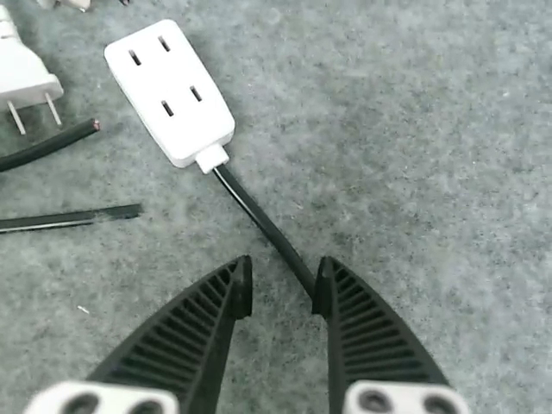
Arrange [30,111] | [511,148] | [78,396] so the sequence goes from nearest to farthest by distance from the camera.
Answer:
[78,396]
[30,111]
[511,148]

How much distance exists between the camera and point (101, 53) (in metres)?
0.166

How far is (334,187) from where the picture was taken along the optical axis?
0.540ft

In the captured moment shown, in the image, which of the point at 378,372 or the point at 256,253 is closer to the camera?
the point at 378,372

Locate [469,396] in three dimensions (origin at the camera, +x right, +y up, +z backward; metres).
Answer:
(0.076, -0.075, -0.151)

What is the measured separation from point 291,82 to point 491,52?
0.335ft

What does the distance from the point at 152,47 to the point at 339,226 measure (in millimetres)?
99

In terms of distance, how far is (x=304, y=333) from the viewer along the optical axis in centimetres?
14.9

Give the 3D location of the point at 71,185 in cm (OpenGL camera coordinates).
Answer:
(-7.7, 0.6, -15.1)

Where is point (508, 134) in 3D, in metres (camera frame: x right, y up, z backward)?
(0.109, 0.031, -0.182)

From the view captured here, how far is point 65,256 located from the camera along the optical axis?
14.4cm

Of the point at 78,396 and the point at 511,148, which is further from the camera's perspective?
the point at 511,148

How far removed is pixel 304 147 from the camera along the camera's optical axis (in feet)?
0.549

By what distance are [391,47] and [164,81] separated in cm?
10.8

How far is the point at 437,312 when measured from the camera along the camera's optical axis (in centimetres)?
15.7

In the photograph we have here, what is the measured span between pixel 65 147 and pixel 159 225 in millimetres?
49

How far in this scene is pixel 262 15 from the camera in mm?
181

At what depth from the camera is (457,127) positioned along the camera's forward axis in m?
0.180

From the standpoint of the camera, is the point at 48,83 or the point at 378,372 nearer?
the point at 378,372

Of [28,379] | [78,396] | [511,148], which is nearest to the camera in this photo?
[78,396]

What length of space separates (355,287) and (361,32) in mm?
130

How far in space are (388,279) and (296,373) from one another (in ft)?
0.169

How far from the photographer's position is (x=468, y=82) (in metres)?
0.186
